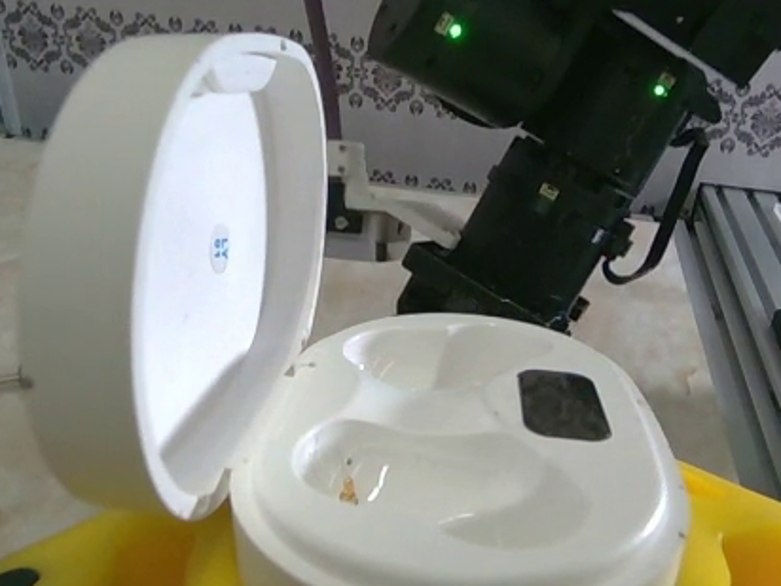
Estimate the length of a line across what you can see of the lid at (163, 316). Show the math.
Real size ≈ 3.5 cm
Endpoints: (140, 507), (199, 37)
Size in the image = √((199 - 140)² + (507 - 37)²) = 474 px
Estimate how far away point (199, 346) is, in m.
0.076
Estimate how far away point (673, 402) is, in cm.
44.7
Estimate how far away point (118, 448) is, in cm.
4.8
